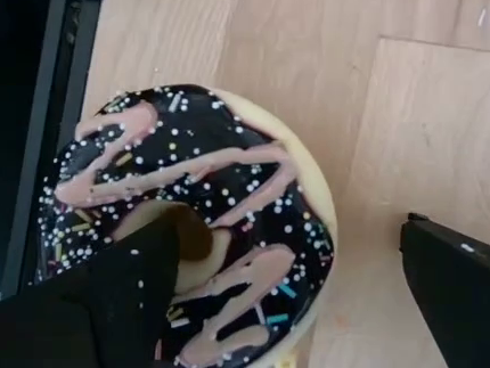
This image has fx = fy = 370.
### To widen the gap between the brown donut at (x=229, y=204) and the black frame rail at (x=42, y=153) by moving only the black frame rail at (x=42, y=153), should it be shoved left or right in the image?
Left.

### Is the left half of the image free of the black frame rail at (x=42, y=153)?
No.

